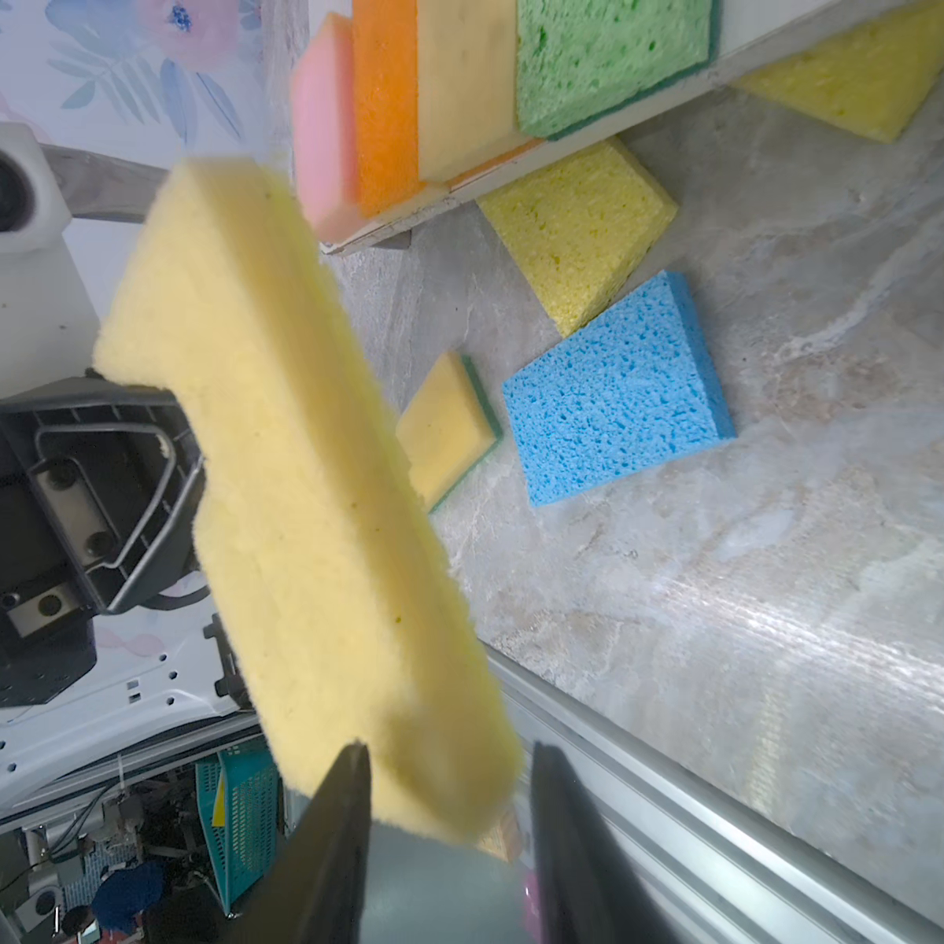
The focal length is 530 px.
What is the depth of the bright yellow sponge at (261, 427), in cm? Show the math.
Physical size ≈ 12.1 cm
Endpoints: (156, 198), (453, 842)
Size in the image = √((453 − 156)² + (842 − 198)²) = 709 px
Distance = focal length × physical size ÷ size in the image = 530 × 12.1 ÷ 709 = 9.0 cm
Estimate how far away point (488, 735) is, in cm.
9.6
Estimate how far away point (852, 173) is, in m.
0.195
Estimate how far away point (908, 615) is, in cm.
19.4
